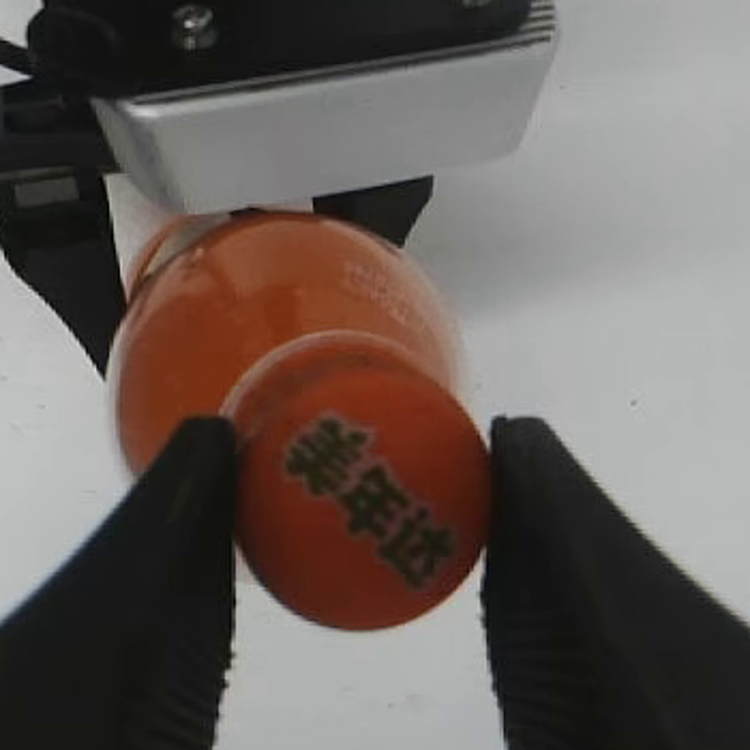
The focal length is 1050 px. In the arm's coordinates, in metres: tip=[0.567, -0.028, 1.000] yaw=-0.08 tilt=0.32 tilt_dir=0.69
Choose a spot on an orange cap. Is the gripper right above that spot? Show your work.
Orange cap: pixel (363, 489)
Where the gripper would land: (365, 500)
Error right in the image ≈ -0.002 m
Error up in the image ≈ 0.005 m
Image right, in the arm's axes = (cos(yaw), sin(yaw)) = (cos(-0.08), sin(-0.08)) = (0.997, -0.080)
Image up, in the arm's axes = (-sin(yaw), cos(yaw)) = (0.080, 0.997)
Move = error right · image right + error up · image up = -0.002 · (0.997, -0.080) + 0.005 · (0.080, 0.997) = (-0.002, 0.005) m
New position = tip + move = (0.567, -0.028) + (-0.002, 0.005) = (0.565, -0.023) m
Length of the move = √((-0.002)² + 0.005²) = 0.005 m
Lined up (within 0.02 m)? 0.005 < 0.02, so yes
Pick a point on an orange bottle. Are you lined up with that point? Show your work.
Orange bottle: pixel (320, 307)
Where the gripper would land: (365, 500)
Error right in the image ≈ 0.004 m
Error up in the image ≈ 0.012 m
Image right, in the arm's axes = (cos(yaw), sin(yaw)) = (cos(-0.08), sin(-0.08)) = (0.997, -0.080)
Image up, in the arm's axes = (-sin(yaw), cos(yaw)) = (0.080, 0.997)
Move = error right · image right + error up · image up = 0.004 · (0.997, -0.080) + 0.012 · (0.080, 0.997) = (0.005, 0.012) m
New position = tip + move = (0.567, -0.028) + (0.005, 0.012) = (0.572, -0.016) m
Length of the move = √(0.005² + 0.012²) = 0.013 m
Lined up (within 0.02 m)? 0.013 < 0.02, so yes
